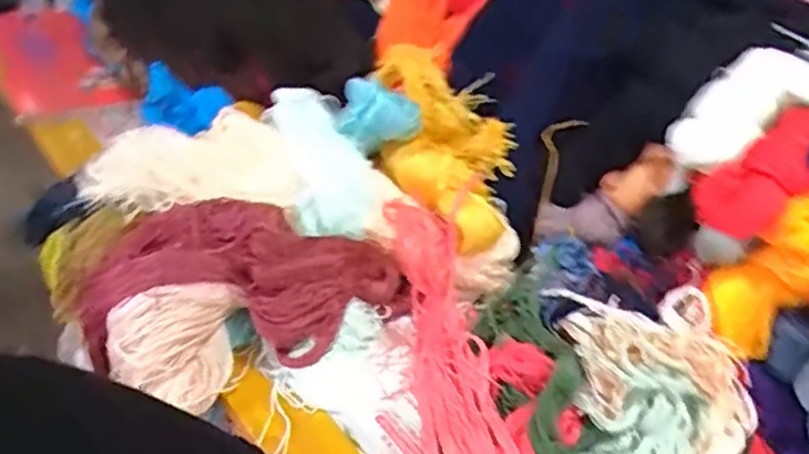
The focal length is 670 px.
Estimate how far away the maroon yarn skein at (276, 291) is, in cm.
59.9
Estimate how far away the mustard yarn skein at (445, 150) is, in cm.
74.9
